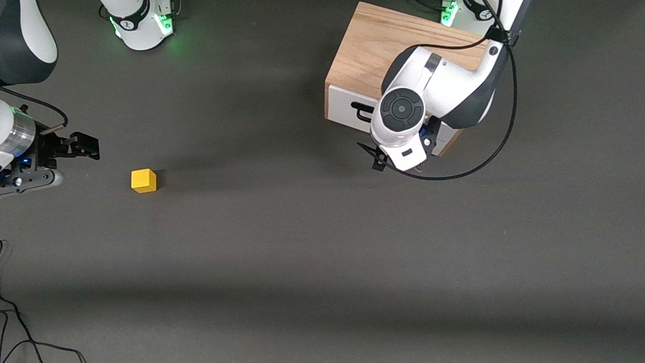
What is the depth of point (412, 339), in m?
0.945
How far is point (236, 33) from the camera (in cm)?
126.9
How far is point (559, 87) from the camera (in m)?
1.161
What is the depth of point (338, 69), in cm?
96.8
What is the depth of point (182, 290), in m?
1.003
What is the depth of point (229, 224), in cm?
106.3
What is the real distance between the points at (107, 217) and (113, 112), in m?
0.323
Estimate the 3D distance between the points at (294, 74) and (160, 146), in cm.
44.8
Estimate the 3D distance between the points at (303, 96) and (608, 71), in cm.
89.9
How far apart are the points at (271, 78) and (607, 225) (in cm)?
98.1
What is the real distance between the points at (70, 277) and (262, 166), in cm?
56.8
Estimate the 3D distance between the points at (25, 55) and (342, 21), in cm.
93.7
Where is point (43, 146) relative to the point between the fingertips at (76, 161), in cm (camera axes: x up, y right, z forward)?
2.3, 2.4, -14.0
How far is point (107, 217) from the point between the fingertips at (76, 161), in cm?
31.7
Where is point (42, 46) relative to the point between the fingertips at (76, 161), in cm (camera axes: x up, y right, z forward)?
15.5, 9.9, -26.1
